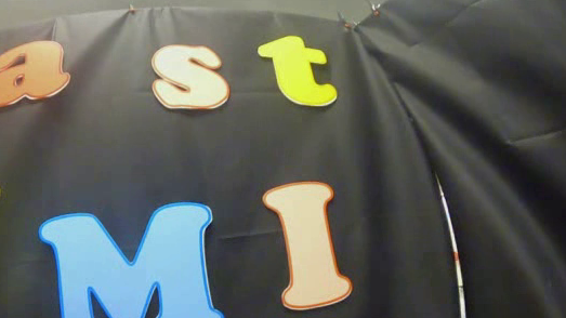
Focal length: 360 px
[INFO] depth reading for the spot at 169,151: 67.2 cm
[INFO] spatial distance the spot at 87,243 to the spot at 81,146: 22.9 cm
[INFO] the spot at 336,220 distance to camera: 74.9 cm
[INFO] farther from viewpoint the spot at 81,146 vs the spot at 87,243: The spot at 81,146
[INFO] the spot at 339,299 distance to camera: 67.6 cm
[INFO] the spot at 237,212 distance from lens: 67.0 cm
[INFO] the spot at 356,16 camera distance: 125.2 cm
